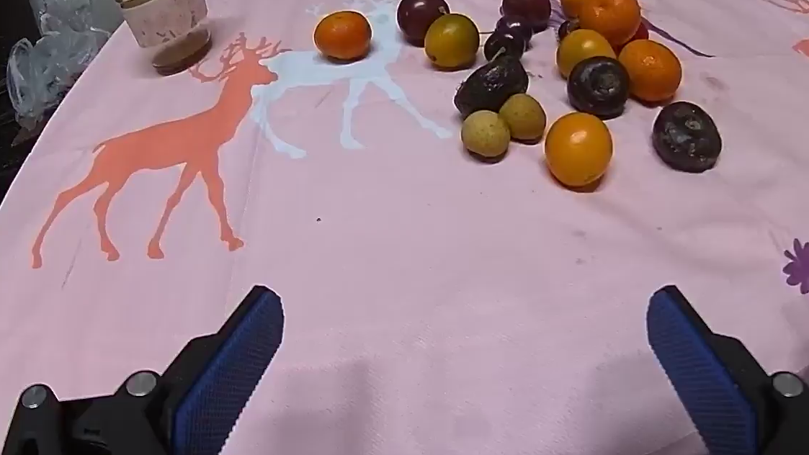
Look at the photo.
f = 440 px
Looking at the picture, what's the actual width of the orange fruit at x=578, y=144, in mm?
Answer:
roughly 34 millimetres
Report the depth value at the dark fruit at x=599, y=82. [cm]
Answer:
That's 25.2 centimetres.
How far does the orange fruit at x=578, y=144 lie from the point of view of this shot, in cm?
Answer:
Looks like 21.0 centimetres.
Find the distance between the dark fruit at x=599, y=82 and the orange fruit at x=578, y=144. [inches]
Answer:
I get 2.5 inches.
